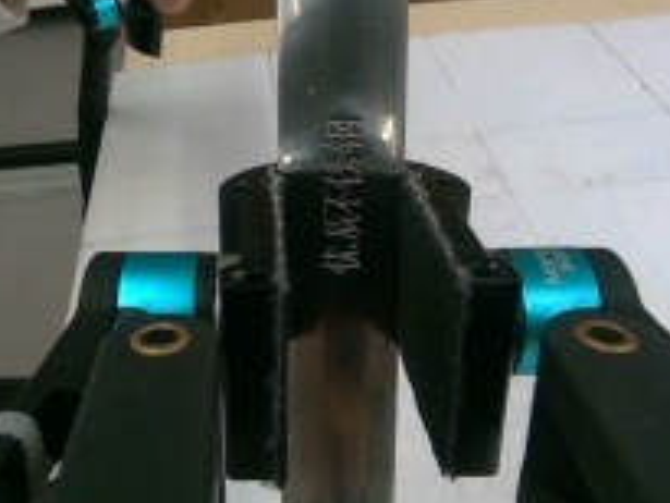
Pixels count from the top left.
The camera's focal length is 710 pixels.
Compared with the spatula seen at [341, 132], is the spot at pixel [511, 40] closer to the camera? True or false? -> false
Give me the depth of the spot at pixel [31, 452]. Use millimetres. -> roughly 64 mm
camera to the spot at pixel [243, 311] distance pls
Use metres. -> roughly 0.077 m
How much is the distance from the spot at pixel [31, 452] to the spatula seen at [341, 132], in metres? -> roughly 0.059 m
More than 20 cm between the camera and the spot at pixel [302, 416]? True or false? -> false
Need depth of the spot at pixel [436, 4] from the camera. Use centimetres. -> roughly 63.6 cm
